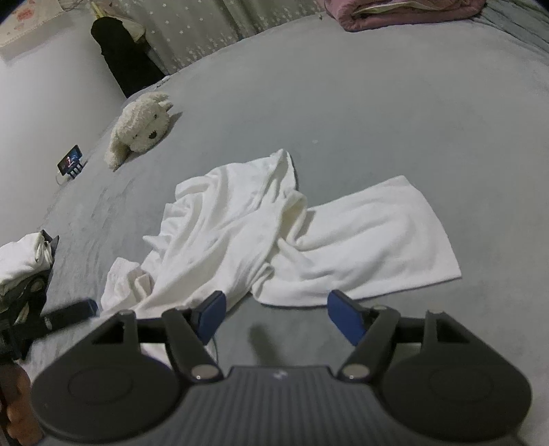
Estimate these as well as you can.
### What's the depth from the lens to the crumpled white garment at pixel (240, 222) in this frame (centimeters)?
22.8

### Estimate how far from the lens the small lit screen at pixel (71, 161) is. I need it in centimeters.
89.4

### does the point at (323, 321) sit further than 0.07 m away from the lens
Yes.

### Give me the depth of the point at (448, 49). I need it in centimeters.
30.0

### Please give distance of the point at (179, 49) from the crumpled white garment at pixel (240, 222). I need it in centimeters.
261.4

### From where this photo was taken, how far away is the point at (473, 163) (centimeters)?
17.8

